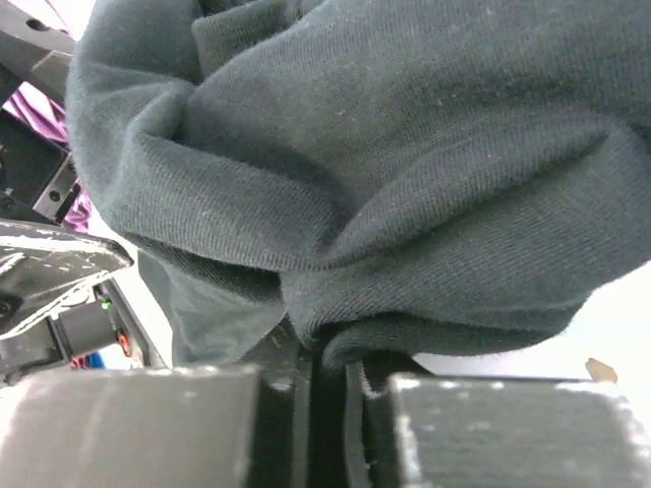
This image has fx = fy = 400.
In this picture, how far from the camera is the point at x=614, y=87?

73 mm from the camera.

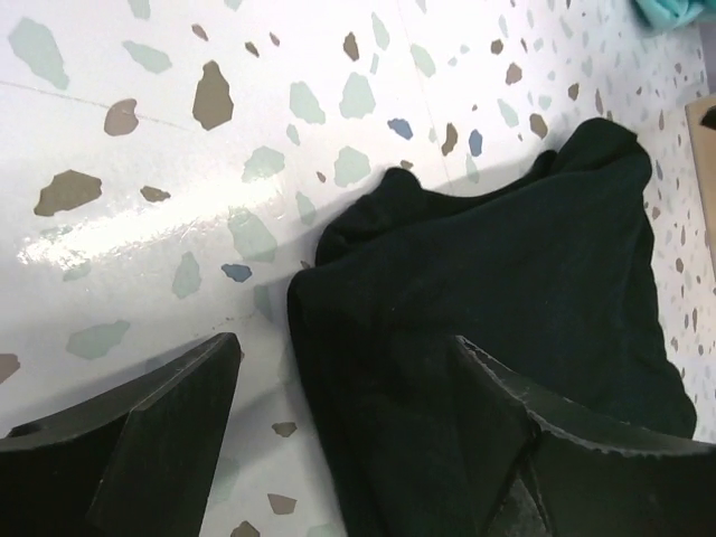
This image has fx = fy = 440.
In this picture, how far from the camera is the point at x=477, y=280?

211 mm from the camera.

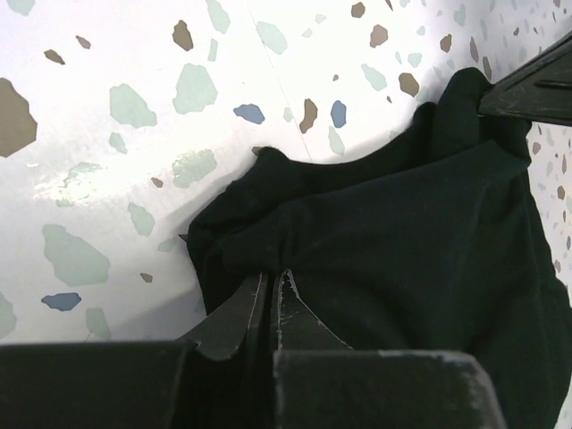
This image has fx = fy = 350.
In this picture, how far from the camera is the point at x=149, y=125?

139 mm from the camera.

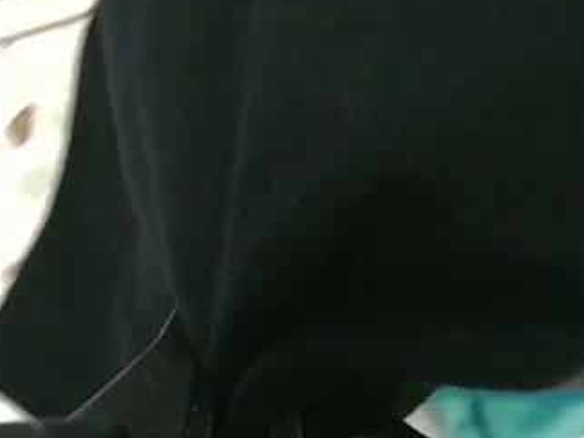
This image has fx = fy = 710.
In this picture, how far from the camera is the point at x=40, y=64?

333 mm from the camera.

